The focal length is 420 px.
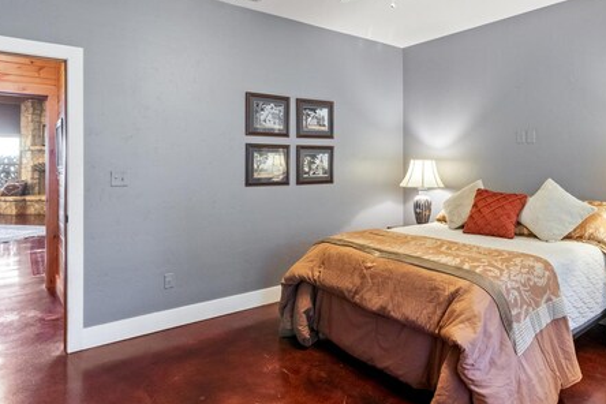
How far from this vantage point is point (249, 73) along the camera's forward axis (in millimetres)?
3726

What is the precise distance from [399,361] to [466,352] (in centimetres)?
65

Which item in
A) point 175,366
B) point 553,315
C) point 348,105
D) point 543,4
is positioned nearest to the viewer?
point 553,315

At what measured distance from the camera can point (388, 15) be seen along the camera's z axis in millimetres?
3755

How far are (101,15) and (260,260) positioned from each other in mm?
2305

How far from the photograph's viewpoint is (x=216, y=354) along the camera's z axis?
3.03m

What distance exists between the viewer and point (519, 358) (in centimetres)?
193

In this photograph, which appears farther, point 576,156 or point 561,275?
point 576,156

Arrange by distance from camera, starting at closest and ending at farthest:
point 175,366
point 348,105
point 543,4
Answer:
point 175,366 < point 543,4 < point 348,105

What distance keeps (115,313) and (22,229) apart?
6804 millimetres

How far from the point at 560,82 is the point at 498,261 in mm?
2110

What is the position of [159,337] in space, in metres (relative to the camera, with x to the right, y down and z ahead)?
(-1.07, 1.01, 3.36)

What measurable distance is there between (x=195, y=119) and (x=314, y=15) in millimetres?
1455

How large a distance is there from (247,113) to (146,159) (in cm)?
94

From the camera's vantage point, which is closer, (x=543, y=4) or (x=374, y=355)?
(x=374, y=355)

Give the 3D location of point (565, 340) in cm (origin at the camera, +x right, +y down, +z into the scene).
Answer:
(145, 76, 225)

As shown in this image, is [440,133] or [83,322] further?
[440,133]

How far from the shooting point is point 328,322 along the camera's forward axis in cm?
293

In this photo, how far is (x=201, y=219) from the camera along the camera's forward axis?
3603 mm

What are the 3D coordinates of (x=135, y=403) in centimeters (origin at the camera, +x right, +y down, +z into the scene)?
(-90, 109, 246)

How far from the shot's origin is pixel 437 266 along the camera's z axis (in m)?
2.26

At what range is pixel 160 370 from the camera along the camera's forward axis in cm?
283

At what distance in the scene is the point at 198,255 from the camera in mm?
3620
